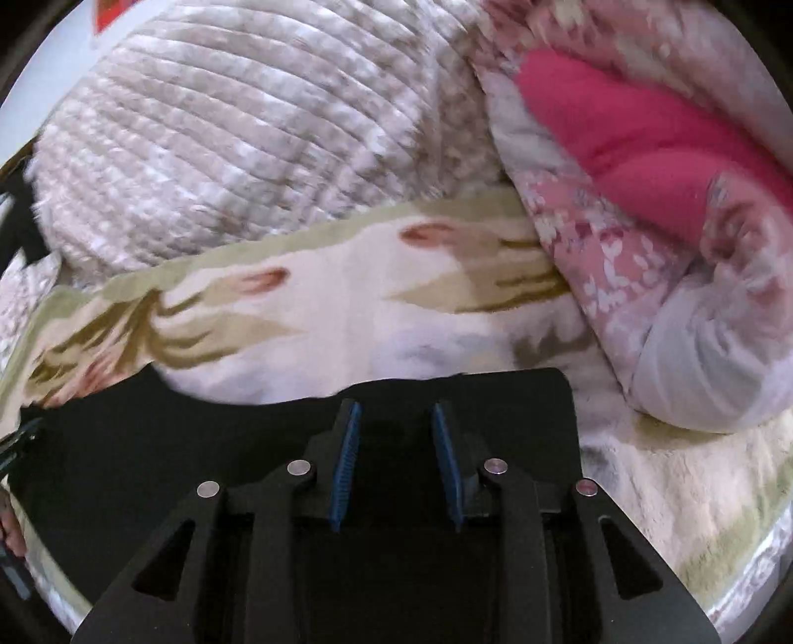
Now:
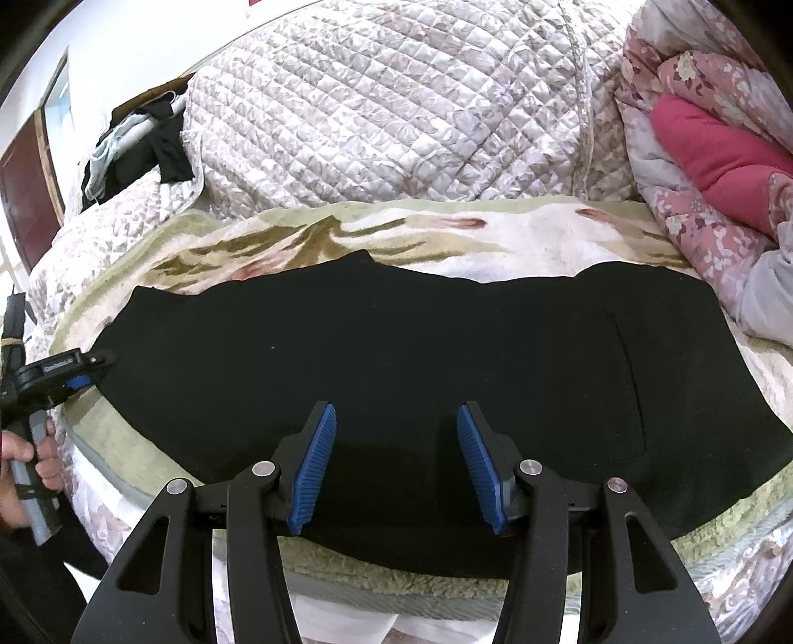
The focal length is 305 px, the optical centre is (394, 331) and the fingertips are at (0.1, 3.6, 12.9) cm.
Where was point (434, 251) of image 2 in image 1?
[215, 347]
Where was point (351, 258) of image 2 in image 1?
[141, 376]
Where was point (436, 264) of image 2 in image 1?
[213, 368]
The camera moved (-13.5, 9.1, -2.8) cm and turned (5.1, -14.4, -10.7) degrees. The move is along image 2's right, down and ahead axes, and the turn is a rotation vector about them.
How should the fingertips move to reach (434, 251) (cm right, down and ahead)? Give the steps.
Match in image 1: (215, 347)
Lens distortion: too large to triangulate
Depth ≈ 29.1 cm
Right of the camera ≈ 4.0 cm
Down from the camera ≈ -7.9 cm
Offset = (right, down, depth) - fingertips = (4.0, -7.9, 29.1) - (0.1, 3.6, 12.9) = (3.9, -11.5, 16.2) cm
Would closing now pinch that exact spot? no
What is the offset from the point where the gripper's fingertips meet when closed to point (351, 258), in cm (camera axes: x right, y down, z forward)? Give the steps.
Match in image 1: (141, 376)
Lens distortion: too large to triangulate
Depth ≈ 27.9 cm
Right of the camera ≈ -4.0 cm
Down from the camera ≈ -6.9 cm
Offset = (right, down, depth) - fingertips = (-4.0, -6.9, 27.9) - (0.1, 3.6, 12.9) = (-4.1, -10.5, 15.0) cm
Would closing now pinch that exact spot? no
